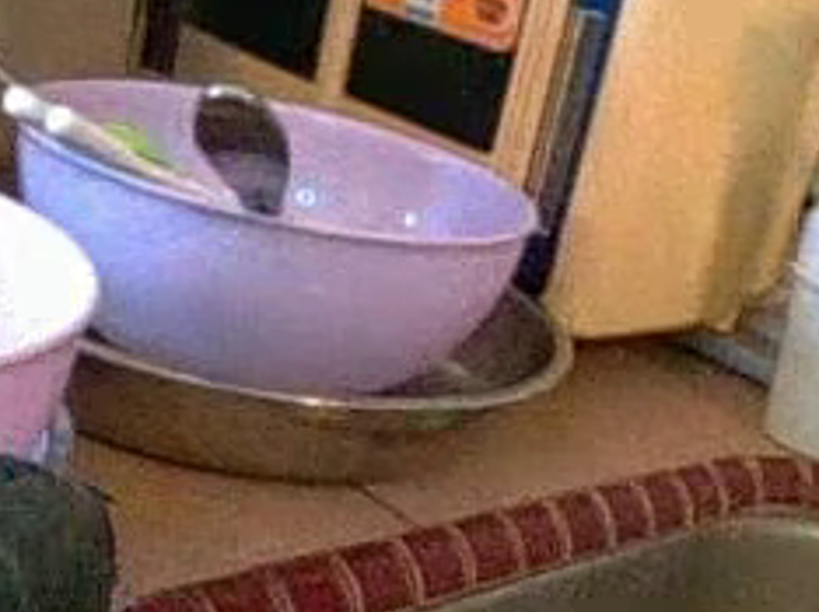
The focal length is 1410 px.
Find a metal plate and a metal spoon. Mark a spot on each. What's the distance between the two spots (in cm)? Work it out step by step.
Metal plate: pixel (138, 403), depth ≈ 31.9 cm
Metal spoon: pixel (239, 134), depth ≈ 34.1 cm
Difference across the image ≈ 6.8 cm
Depth difference = 34.1 − 31.9 = 2.2 cm
Distance = √(difference across the image² + depth difference²) = √(6.8² + 2.2²) = 7.1 cm
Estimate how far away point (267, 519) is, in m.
0.32
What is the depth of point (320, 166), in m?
0.43
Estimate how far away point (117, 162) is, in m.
0.33
